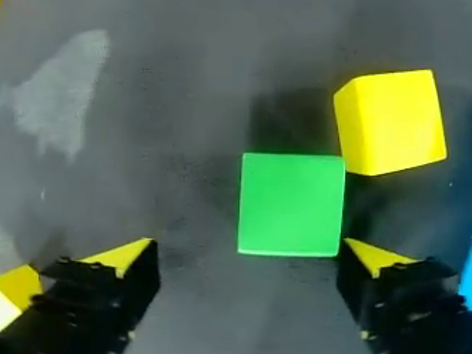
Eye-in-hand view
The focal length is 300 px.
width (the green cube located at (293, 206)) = 2.9 centimetres.
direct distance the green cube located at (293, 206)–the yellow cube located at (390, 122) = 3.7 centimetres.
